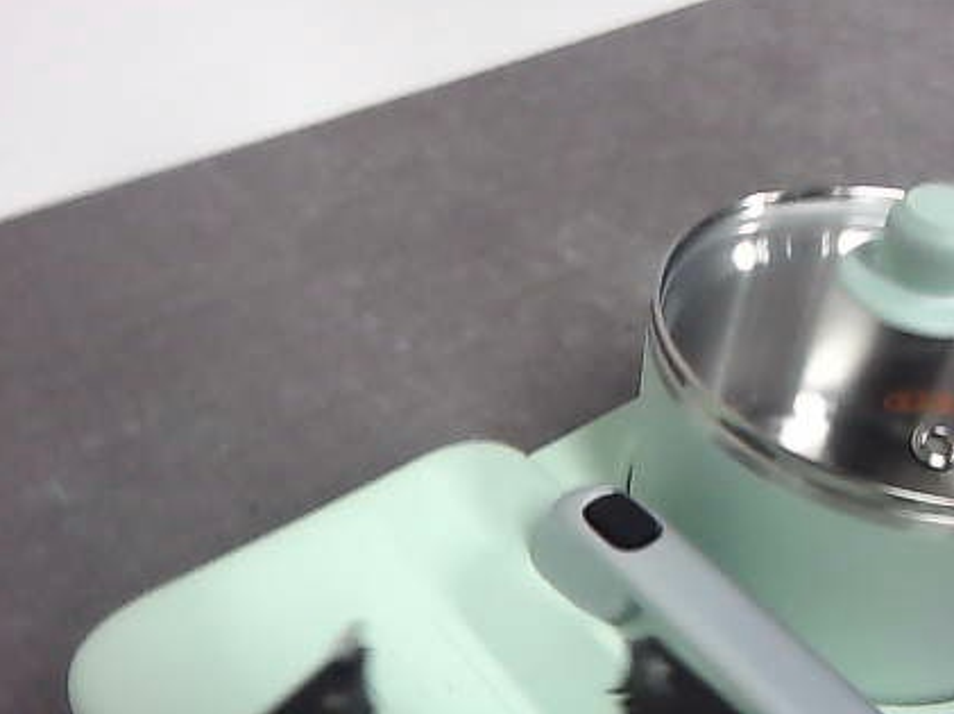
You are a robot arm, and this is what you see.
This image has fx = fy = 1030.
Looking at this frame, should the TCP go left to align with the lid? no
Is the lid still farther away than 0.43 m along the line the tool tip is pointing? no
